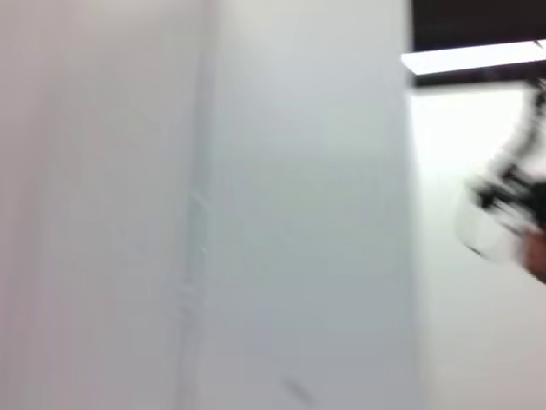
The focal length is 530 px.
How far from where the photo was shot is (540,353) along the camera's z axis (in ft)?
4.31

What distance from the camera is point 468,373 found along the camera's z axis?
4.377 feet

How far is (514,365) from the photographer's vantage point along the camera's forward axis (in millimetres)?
1314

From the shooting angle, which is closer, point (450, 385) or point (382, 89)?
point (382, 89)

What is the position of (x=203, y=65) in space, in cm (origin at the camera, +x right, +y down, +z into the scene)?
(-8.2, -16.5, 62.6)

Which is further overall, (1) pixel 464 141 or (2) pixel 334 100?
(1) pixel 464 141

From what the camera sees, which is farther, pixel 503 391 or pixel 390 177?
pixel 503 391

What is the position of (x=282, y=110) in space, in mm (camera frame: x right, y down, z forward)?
(11, -114, 637)

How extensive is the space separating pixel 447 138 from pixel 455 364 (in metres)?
0.66

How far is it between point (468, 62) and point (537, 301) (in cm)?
78.4

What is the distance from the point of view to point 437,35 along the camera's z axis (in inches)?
68.36

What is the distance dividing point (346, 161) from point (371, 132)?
0.05 m

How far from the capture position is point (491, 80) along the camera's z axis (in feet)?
5.41

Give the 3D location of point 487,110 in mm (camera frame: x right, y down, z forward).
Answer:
(643, -283, 1611)

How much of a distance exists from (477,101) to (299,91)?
3.822ft

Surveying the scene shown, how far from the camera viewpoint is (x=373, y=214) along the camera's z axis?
2.072ft

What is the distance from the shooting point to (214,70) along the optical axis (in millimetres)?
631

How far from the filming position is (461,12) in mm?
1683

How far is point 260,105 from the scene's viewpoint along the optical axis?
2.080 feet

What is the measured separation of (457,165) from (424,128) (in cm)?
15.7

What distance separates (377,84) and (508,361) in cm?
96.1
